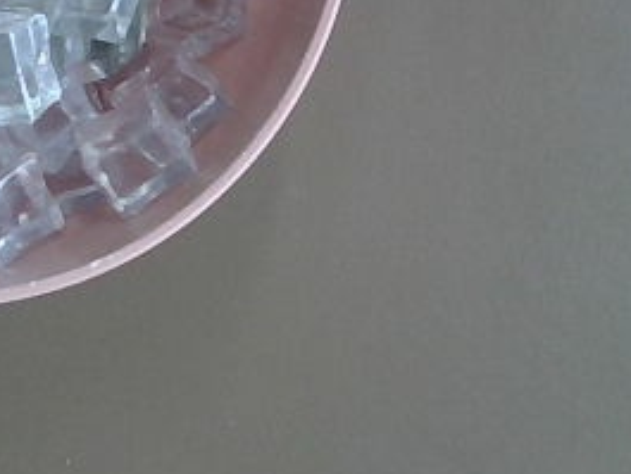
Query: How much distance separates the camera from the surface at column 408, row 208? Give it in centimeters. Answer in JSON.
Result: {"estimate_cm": 36.7}
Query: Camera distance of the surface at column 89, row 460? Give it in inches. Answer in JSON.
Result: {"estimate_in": 14.3}
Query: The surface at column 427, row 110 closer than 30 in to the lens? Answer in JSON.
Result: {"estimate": true}
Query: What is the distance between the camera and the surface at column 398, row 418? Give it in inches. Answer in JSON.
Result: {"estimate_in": 14.8}
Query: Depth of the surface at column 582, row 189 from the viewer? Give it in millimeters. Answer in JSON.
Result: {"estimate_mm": 376}
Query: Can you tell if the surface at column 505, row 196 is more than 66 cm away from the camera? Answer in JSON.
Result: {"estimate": false}
